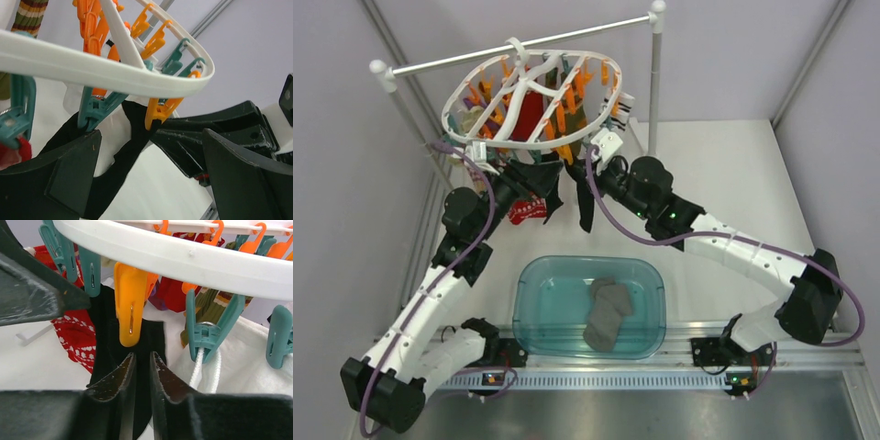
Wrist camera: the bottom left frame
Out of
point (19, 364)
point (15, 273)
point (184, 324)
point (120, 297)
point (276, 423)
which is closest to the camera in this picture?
point (276, 423)

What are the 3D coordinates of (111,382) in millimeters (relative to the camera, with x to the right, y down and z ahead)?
(-16, 24, 87)

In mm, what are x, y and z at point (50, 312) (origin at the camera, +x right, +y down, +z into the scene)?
(-43, -8, 84)

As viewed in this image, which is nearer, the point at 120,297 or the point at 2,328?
the point at 120,297

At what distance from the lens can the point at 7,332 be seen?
0.518 meters

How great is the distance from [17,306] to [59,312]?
17 mm

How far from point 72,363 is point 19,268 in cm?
44.7

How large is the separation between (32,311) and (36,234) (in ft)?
1.947

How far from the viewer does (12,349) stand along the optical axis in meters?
0.489

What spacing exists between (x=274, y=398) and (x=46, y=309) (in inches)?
3.41

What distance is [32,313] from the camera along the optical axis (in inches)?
3.23

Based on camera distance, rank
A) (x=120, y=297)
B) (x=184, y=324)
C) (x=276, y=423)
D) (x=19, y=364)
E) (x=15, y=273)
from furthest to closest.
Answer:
(x=184, y=324), (x=19, y=364), (x=120, y=297), (x=15, y=273), (x=276, y=423)

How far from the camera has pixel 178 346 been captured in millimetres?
576

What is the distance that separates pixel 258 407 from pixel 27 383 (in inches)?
20.49

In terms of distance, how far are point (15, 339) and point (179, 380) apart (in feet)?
1.840

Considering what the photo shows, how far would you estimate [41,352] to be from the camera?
0.497 m

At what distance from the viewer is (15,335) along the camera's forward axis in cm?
49.7

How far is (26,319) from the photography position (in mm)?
82

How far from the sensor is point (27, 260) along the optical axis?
16.1 centimetres

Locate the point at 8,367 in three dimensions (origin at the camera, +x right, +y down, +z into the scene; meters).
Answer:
(-0.339, 0.092, 0.458)

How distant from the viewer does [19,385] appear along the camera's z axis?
1.425 ft

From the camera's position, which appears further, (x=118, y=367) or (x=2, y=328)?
(x=2, y=328)

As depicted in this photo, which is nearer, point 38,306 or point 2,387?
point 38,306
